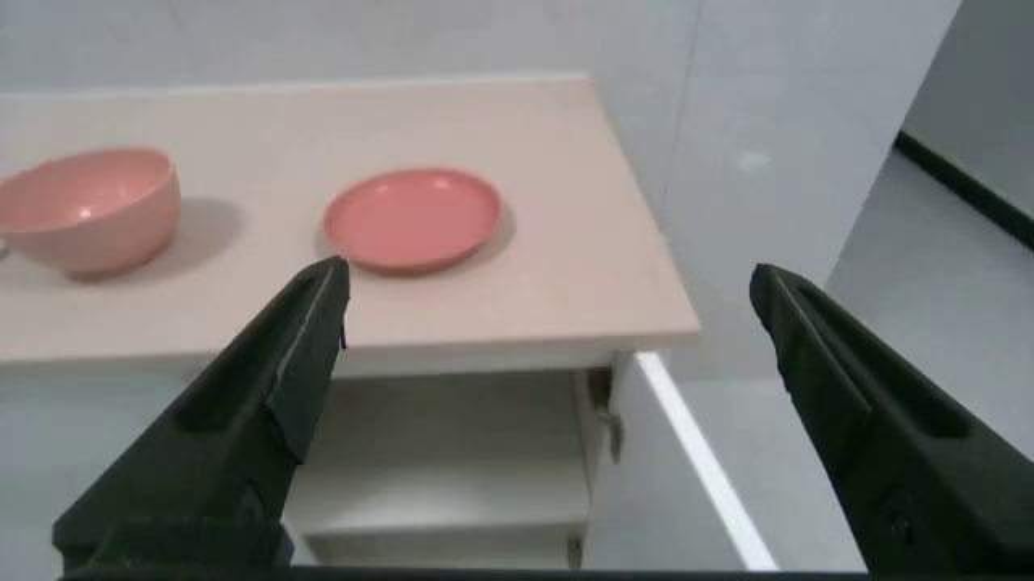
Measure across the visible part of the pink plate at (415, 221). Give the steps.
Physical span ≈ 17.2 cm
Endpoints: (323, 227), (501, 216)
Span in the image = √((501 - 323)² + (227 - 216)²) = 178 px
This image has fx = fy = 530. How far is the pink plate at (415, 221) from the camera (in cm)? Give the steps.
Distance = focal length · physical span / span in the image = 530 · 17.2 / 178 = 51.2 cm
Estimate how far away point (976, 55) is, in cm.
180.8
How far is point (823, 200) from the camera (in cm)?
106.7
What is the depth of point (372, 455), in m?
0.764
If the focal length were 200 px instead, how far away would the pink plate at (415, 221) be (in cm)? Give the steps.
Distance = focal length · physical span / span in the image = 200 · 17.2 / 178 = 19.3 cm
